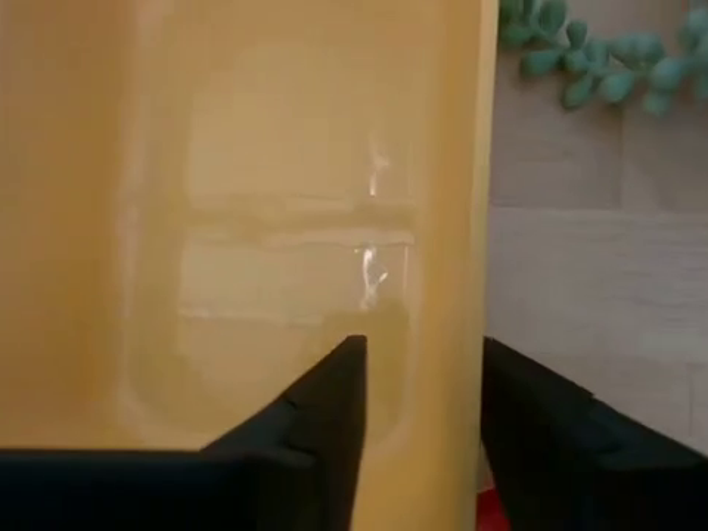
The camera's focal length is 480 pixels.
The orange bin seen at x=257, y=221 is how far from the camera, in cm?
16.7
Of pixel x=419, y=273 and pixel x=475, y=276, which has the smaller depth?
pixel x=475, y=276
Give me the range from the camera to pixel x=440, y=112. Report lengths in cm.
15.3
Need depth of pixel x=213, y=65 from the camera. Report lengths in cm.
17.4
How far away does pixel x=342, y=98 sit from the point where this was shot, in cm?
16.4
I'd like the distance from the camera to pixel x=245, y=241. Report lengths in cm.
16.8
